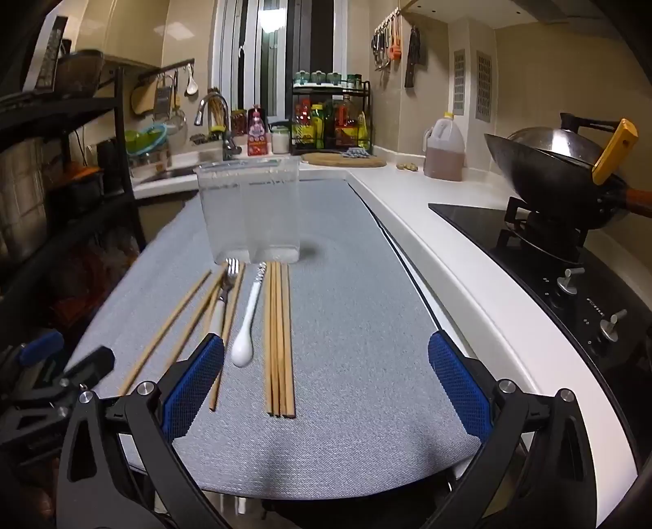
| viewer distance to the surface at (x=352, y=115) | 1.08 m. |
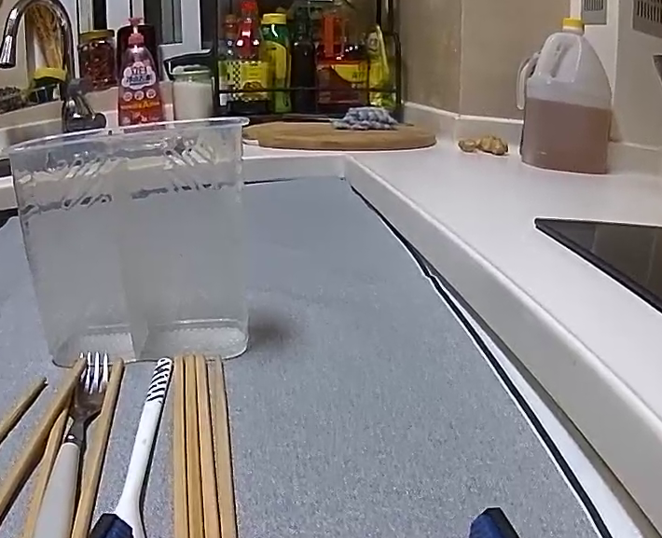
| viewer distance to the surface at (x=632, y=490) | 0.22 m. |
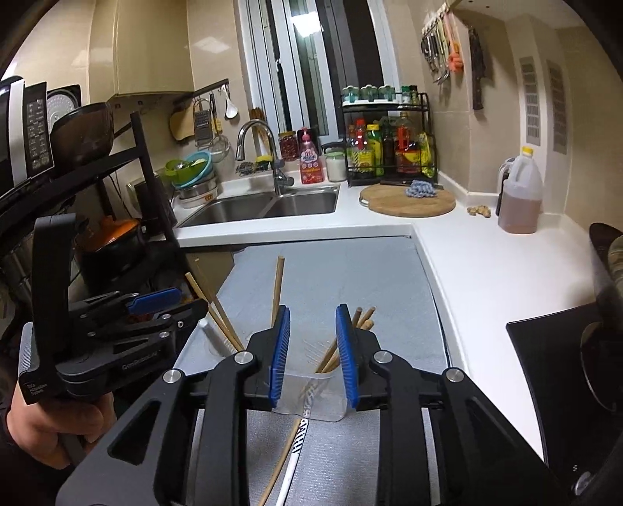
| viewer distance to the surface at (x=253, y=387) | 0.07 m. |
